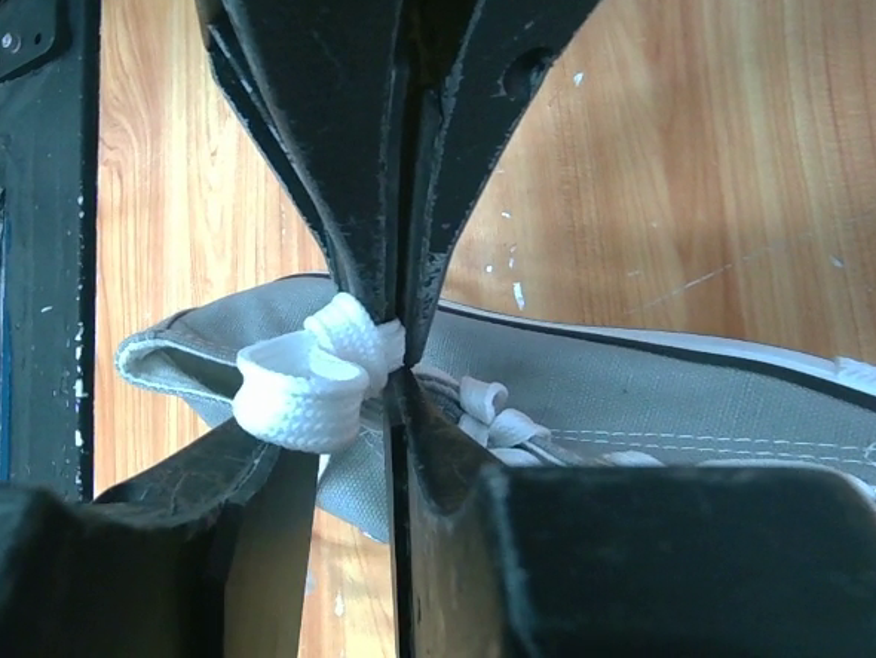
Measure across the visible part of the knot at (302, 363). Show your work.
True size ≈ 2.1 cm
Edge pixels: (265, 340), (362, 401)
Size in the image = √((362 - 265)² + (401 - 340)²) = 115 px
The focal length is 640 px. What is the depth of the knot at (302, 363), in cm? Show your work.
Depth = focal length × true size / size in the image = 640 × 2.1 / 115 = 11.7 cm
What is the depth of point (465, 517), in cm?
3.7
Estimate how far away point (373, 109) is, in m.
0.084
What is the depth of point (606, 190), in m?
0.192
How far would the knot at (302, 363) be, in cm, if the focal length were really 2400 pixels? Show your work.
Depth = focal length × true size / size in the image = 2400 × 2.1 / 115 = 43.8 cm
